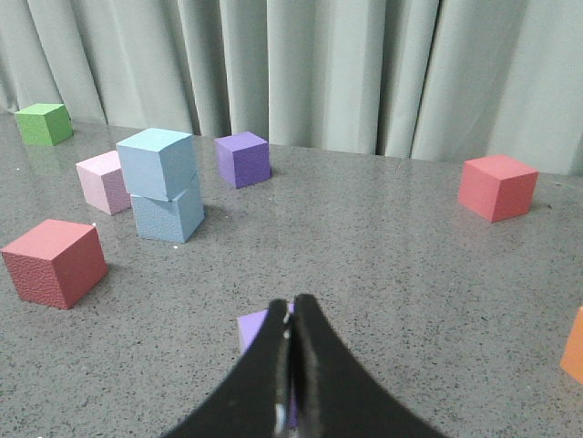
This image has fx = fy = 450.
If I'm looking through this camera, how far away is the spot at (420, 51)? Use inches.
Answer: 26.1
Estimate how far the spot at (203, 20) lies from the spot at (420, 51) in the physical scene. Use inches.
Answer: 14.7
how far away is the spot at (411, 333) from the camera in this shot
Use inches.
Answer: 15.9
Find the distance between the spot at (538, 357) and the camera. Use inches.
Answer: 14.8
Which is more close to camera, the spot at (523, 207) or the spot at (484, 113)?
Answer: spot at (523, 207)
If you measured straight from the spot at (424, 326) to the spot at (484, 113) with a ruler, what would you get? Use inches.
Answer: 17.3
